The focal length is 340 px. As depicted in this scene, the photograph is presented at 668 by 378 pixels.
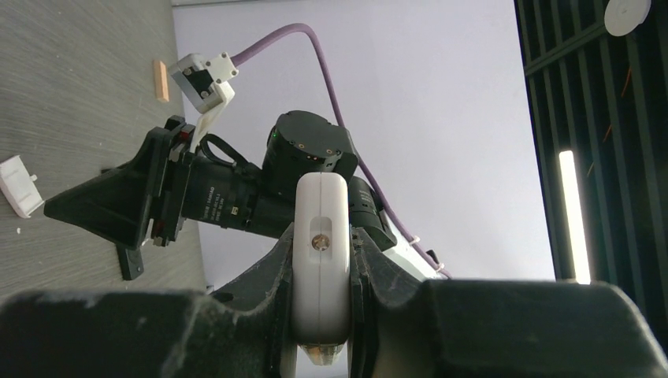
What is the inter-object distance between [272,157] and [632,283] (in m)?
2.583

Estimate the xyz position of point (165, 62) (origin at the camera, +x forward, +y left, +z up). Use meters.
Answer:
(0.718, 0.359, 0.271)

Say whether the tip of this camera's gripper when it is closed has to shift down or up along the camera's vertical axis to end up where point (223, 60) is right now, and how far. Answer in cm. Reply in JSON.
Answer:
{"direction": "up", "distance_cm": 11.3}

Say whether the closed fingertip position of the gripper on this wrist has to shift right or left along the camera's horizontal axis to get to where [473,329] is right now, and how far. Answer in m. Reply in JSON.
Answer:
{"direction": "right", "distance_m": 0.016}

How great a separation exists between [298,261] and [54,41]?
44.7 centimetres

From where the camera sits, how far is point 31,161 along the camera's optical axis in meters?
0.319

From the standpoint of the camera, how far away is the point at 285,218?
0.986ft

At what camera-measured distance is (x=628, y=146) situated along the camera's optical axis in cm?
190.0

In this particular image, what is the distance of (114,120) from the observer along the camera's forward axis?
1.580 feet

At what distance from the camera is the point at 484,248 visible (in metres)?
0.921

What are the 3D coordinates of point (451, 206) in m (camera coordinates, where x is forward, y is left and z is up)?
(0.913, -0.317, -0.045)

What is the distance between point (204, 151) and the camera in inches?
11.34

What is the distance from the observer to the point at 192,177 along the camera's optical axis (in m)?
0.279

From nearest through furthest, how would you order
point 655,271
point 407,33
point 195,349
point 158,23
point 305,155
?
point 195,349
point 305,155
point 158,23
point 407,33
point 655,271

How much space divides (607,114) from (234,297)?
2.666 m

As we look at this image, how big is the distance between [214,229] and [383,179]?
17.54 inches

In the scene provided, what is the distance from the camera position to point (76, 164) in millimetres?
382

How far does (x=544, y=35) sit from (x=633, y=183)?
116.5cm

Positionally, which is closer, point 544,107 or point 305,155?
point 305,155

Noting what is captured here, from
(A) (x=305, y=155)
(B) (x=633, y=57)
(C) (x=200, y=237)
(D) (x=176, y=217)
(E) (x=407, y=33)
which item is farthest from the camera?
(B) (x=633, y=57)

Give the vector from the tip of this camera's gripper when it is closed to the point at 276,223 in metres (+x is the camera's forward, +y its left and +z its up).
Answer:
(0.152, 0.047, -0.011)

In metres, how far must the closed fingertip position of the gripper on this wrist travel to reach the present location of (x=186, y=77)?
0.178

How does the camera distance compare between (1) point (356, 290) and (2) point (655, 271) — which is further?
(2) point (655, 271)

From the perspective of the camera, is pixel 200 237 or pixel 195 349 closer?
pixel 195 349

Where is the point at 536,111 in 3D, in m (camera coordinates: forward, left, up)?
(2.532, -1.524, 0.589)

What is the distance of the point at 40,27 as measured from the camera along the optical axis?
1.160 feet

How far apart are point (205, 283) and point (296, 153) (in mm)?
675
